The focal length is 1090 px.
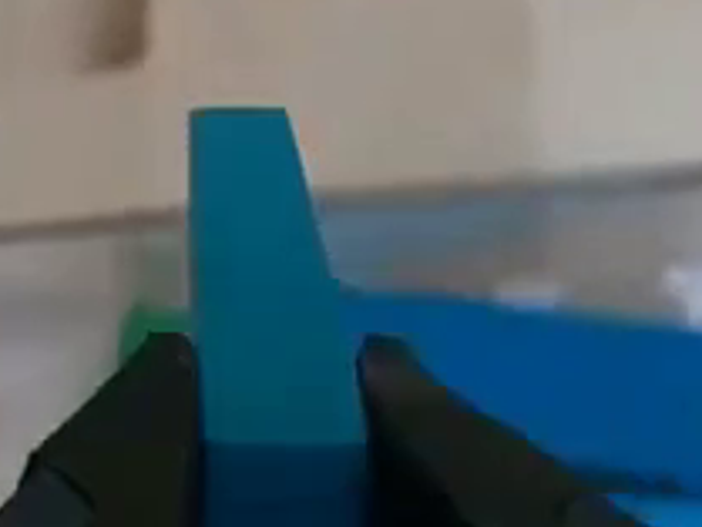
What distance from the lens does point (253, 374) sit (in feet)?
0.32

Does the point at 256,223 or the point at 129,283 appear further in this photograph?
the point at 129,283

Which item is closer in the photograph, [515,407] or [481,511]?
[481,511]

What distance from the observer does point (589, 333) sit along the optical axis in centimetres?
22.3

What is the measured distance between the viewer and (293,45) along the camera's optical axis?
10.44 inches

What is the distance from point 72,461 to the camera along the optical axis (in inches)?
2.93

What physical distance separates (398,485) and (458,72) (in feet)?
0.61

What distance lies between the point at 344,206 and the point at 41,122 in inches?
3.33

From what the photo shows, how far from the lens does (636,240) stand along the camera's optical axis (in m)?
0.25

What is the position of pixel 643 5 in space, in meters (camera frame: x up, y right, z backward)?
(0.058, 0.064, -0.249)

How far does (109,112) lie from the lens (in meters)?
0.27

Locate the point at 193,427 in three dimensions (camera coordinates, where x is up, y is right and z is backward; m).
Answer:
(-0.012, -0.012, -0.083)

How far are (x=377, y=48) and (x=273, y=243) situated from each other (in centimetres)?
14.7

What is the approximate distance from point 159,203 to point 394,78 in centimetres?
6.6

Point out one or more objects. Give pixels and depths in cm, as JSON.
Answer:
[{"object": "teal bar", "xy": [246, 303], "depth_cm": 11.0}]

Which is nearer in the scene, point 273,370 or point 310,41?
point 273,370

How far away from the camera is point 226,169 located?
0.14m

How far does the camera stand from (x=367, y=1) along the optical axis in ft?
0.86
